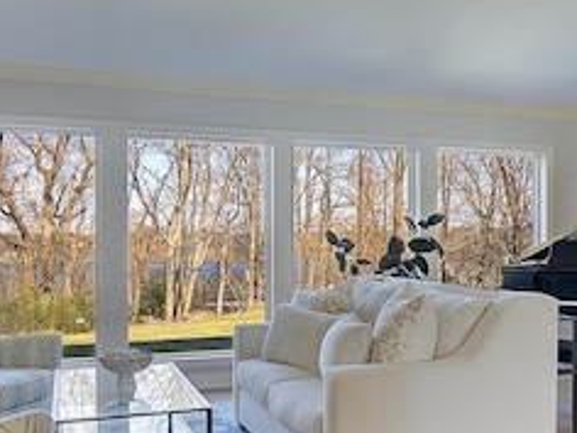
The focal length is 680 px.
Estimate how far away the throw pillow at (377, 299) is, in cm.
385.5
